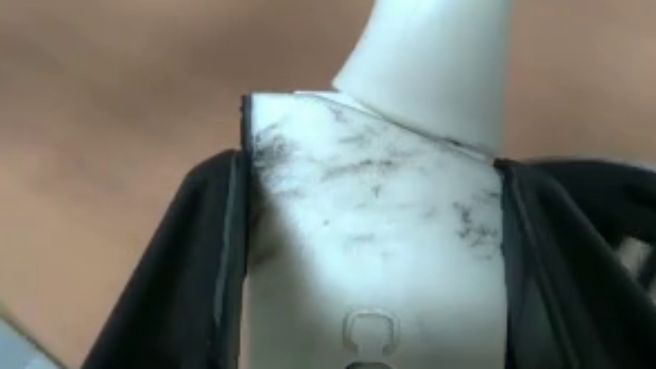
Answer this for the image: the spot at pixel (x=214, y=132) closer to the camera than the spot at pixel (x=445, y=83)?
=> No
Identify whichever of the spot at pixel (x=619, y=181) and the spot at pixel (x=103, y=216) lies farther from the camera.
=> The spot at pixel (x=103, y=216)
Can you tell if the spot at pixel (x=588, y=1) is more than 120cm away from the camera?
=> No
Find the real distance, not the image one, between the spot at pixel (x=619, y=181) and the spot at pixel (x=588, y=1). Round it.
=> 42cm
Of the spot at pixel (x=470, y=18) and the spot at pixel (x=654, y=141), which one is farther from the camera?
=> The spot at pixel (x=654, y=141)
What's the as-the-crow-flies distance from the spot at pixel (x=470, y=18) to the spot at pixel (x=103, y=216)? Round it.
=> 49cm
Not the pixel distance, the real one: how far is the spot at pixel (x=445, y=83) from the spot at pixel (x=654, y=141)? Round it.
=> 45cm
